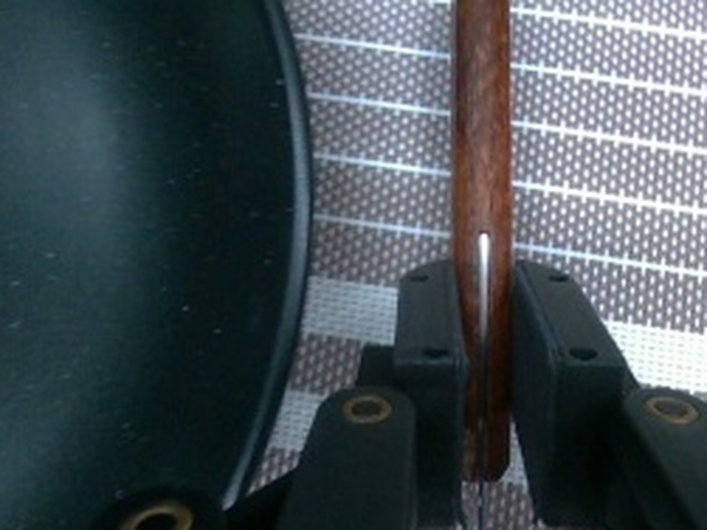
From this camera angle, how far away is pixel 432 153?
12.4 centimetres

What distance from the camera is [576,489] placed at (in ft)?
0.245

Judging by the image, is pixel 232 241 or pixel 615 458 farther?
pixel 232 241

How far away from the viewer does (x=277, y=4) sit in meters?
0.103

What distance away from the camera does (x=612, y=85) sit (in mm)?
122

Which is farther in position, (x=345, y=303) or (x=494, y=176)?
(x=345, y=303)

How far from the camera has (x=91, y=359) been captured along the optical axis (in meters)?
0.114

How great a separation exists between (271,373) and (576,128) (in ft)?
0.257

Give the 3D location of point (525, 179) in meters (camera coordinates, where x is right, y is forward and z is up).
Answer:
(0.035, 0.121, 0.017)

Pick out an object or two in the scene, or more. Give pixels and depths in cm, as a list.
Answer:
- wooden-handled utensil (480,105): 9.4 cm
- black plate (38,232): 12.0 cm

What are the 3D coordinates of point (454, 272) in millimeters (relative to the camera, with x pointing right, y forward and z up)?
(16, 93, -1)

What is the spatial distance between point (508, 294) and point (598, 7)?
74 millimetres

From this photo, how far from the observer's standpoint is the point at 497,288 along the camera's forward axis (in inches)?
3.56

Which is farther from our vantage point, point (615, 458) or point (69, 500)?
point (69, 500)

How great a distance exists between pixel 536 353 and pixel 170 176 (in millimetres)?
73

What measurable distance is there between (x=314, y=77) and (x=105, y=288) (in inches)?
2.30

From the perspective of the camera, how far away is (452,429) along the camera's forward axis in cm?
7.5

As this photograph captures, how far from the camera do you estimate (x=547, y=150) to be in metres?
0.122
